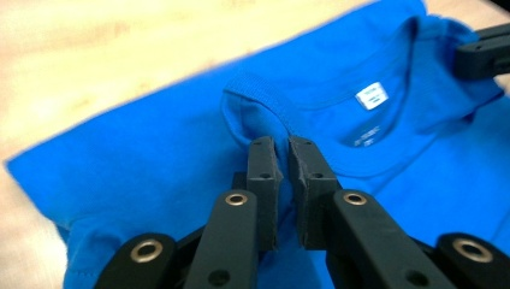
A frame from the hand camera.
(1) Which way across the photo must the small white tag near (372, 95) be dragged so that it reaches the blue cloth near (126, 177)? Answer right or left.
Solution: Left.
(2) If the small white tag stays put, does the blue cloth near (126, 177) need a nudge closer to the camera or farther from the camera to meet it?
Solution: Farther.
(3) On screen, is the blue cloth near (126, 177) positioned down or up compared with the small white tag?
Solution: Down.
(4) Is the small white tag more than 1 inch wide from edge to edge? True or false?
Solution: False.
